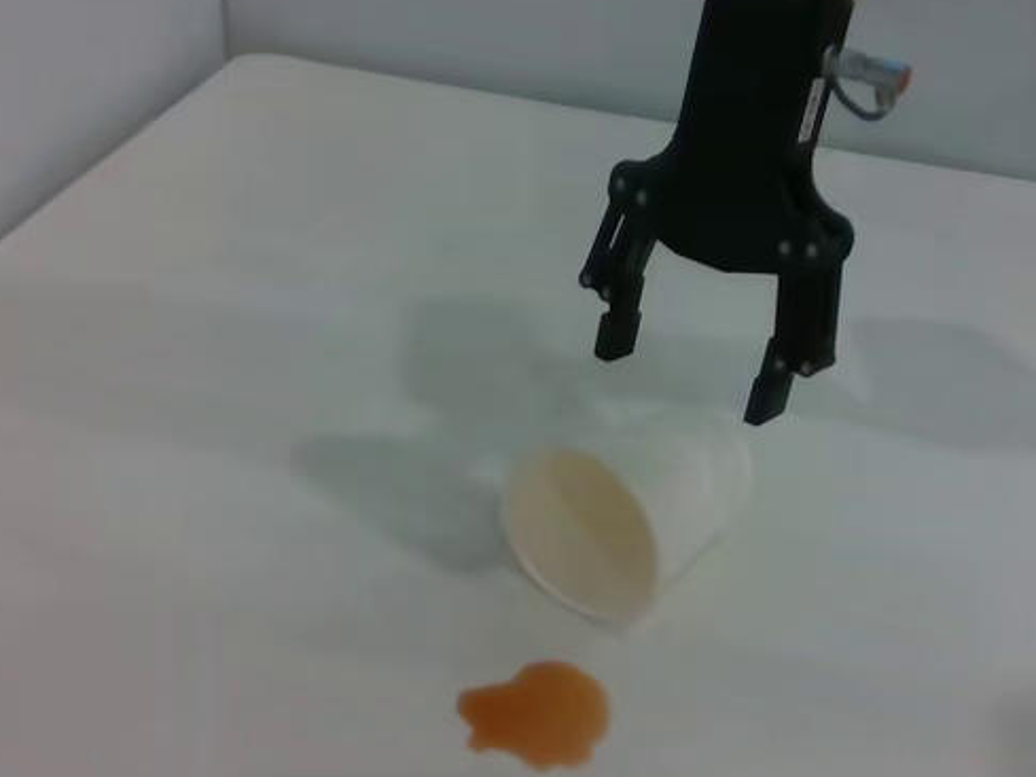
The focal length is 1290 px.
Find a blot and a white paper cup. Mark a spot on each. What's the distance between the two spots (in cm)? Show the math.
Blot: pixel (545, 716), depth ≈ 44.9 cm
White paper cup: pixel (611, 511), depth ≈ 50.0 cm
Difference across the image ≈ 7.4 cm
Depth difference = 50.0 − 44.9 = 5.1 cm
Distance = √(difference across the image² + depth difference²) = √(7.4² + 5.1²) = 9.0 cm
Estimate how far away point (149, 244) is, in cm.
69.2
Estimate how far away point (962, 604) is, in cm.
52.5
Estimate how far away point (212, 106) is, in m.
0.854
